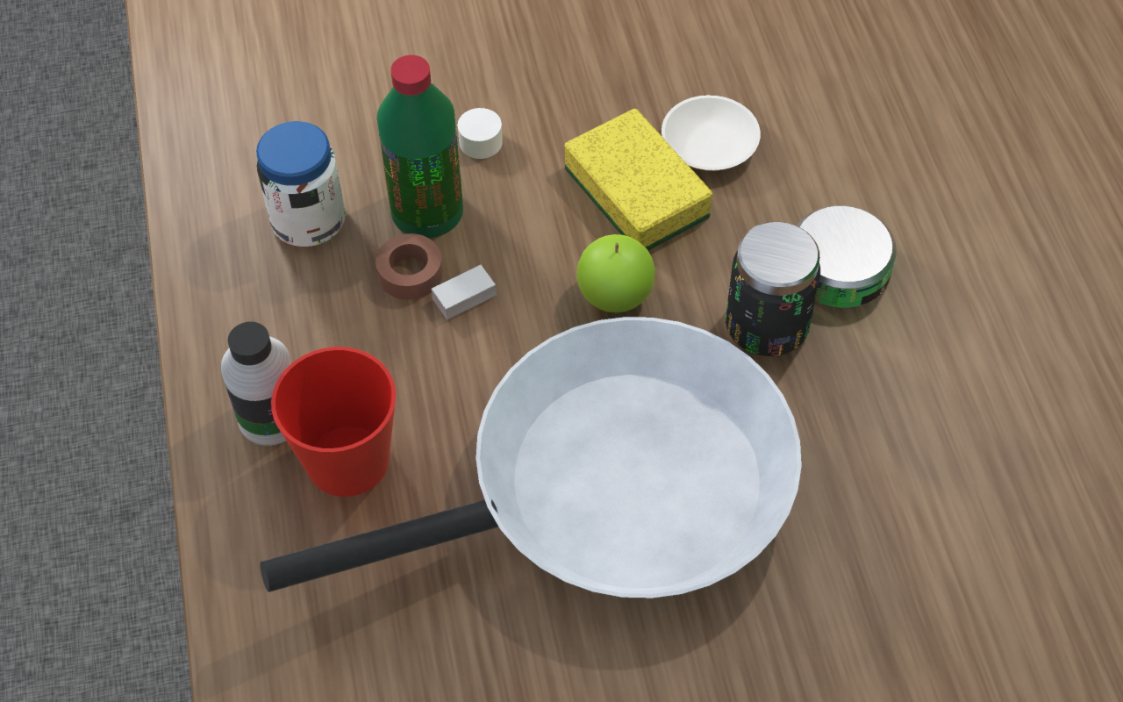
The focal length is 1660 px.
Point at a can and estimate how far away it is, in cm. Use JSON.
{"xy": [850, 254], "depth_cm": 133.8}
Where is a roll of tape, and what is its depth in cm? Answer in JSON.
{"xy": [406, 250], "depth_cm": 137.5}
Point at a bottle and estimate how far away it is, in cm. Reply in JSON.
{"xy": [254, 380], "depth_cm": 121.7}
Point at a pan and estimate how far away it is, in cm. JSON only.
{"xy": [614, 465], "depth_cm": 126.7}
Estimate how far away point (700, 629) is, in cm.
119.5
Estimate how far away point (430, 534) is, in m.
1.183
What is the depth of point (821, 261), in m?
1.335
